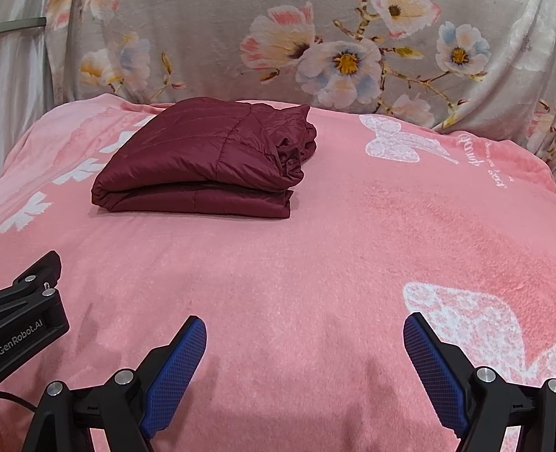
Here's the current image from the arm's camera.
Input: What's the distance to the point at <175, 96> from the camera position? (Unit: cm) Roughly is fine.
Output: 70 cm
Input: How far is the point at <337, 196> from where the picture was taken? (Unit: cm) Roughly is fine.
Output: 33 cm
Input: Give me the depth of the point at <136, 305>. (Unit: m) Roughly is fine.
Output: 0.18 m
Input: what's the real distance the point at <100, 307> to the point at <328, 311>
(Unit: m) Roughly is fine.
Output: 0.18 m
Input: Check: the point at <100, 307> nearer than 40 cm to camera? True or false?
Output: true
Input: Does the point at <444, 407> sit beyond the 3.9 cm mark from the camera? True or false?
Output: true
